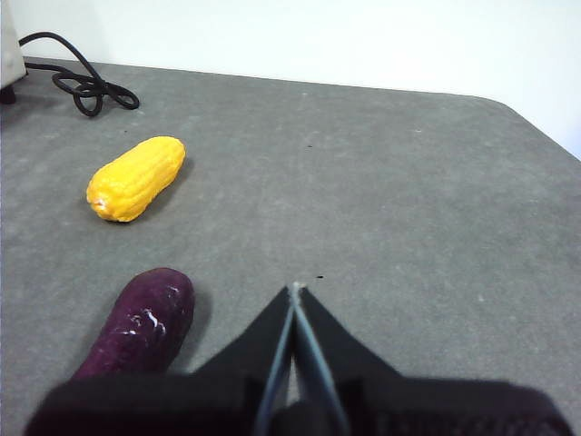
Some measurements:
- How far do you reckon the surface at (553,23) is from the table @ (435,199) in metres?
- around 0.483 m
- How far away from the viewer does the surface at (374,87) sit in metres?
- around 0.758 m
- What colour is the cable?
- Black
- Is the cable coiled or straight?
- Coiled
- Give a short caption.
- A gripper hovers over a grey tabletop with two oblong pieces of produce and a cable on it.
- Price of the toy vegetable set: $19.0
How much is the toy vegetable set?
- $19.0
